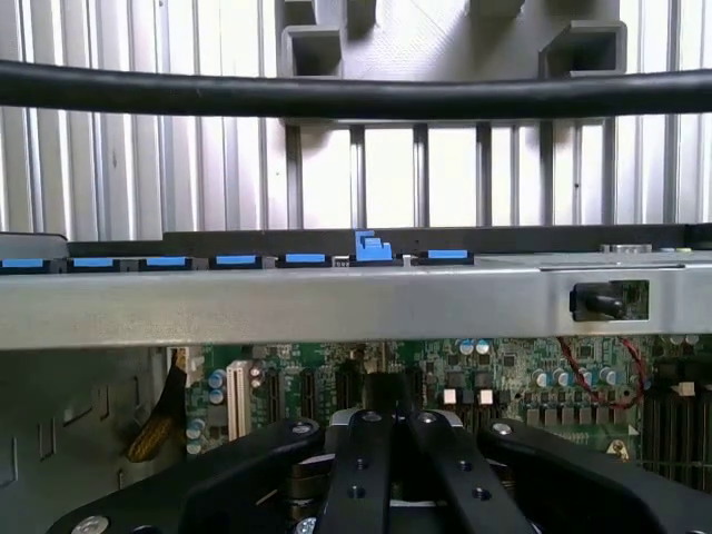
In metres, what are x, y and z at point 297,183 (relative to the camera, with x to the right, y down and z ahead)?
(-0.035, -0.055, 0.270)

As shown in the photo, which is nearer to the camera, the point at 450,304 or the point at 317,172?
the point at 450,304

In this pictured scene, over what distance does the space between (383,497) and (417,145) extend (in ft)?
0.754

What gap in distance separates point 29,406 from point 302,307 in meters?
0.112

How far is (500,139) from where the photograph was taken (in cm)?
27.2

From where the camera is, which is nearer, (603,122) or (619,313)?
(619,313)

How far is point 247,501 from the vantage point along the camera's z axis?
9.3 cm

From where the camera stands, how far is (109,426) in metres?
0.195

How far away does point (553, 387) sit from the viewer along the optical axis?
0.259m

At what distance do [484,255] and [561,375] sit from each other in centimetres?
8.2

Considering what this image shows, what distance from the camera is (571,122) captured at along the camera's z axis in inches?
10.74

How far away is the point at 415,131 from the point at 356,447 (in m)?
0.217

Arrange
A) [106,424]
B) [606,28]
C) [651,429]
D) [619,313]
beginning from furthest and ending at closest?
[651,429] → [606,28] → [106,424] → [619,313]

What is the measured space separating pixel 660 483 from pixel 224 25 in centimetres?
29.7

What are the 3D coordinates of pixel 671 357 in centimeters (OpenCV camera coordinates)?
(19.0, 5.1, 26.0)

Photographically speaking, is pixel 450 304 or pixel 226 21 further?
pixel 226 21

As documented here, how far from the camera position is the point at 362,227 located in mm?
272

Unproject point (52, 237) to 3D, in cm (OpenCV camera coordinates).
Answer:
(-17.5, -2.0, 25.1)

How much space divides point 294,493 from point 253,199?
0.658ft

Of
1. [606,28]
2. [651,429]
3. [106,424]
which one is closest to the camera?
[106,424]

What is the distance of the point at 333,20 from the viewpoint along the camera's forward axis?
10.15 inches

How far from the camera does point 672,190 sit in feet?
0.905

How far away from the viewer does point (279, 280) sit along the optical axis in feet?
0.336
